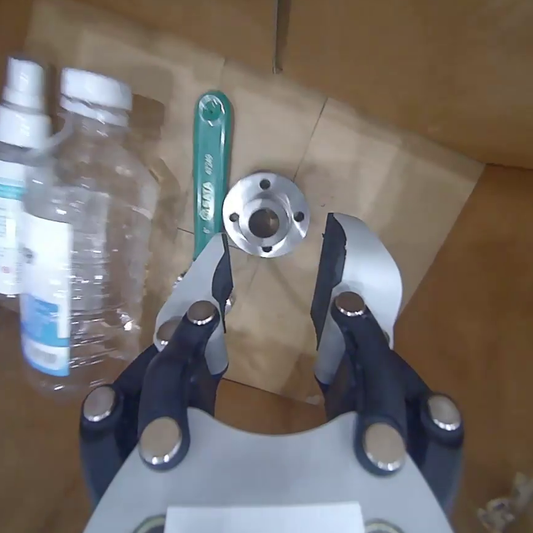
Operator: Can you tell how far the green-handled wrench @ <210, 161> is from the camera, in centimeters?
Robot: 17.5 cm
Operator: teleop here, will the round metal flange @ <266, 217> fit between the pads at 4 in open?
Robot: yes
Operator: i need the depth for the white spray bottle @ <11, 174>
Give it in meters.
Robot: 0.151 m
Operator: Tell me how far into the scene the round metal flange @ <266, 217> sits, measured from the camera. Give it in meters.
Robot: 0.184 m
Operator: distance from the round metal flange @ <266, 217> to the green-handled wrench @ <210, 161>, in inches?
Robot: 1.8 in
